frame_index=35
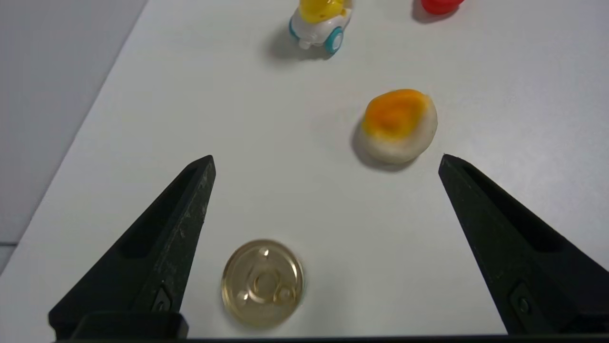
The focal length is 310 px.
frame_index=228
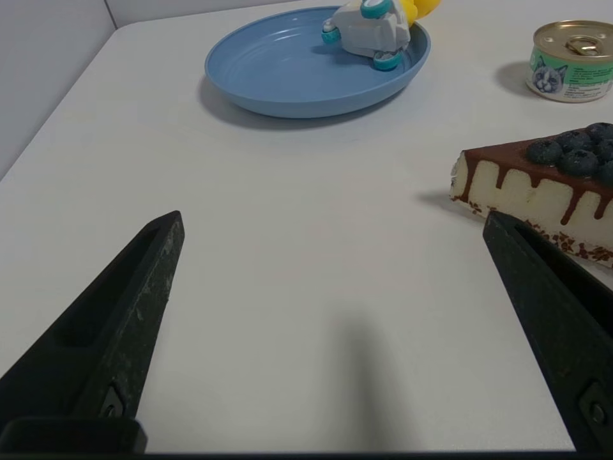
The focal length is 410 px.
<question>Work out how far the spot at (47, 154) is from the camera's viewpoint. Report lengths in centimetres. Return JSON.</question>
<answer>{"estimate_cm": 34.1}</answer>
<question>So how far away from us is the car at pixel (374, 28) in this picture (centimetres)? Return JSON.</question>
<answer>{"estimate_cm": 34.5}</answer>
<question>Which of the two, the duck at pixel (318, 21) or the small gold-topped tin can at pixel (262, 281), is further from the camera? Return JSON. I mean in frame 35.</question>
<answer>{"estimate": "duck"}</answer>
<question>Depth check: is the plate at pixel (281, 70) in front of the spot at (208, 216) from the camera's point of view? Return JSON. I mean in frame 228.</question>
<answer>{"estimate": false}</answer>
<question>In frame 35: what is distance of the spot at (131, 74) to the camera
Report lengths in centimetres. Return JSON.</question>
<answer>{"estimate_cm": 38.0}</answer>
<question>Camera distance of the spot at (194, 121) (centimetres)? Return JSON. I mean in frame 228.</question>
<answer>{"estimate_cm": 35.1}</answer>
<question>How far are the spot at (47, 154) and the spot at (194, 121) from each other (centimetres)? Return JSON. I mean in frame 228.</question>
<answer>{"estimate_cm": 12.6}</answer>
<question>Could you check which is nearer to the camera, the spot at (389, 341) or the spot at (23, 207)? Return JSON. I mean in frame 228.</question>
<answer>{"estimate": "spot at (389, 341)"}</answer>
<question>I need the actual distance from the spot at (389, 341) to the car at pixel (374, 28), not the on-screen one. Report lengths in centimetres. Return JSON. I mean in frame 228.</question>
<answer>{"estimate_cm": 26.9}</answer>
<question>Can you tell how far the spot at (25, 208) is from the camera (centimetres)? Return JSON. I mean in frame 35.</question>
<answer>{"estimate_cm": 33.7}</answer>
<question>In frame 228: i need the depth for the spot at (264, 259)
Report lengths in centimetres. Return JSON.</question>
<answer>{"estimate_cm": 23.3}</answer>
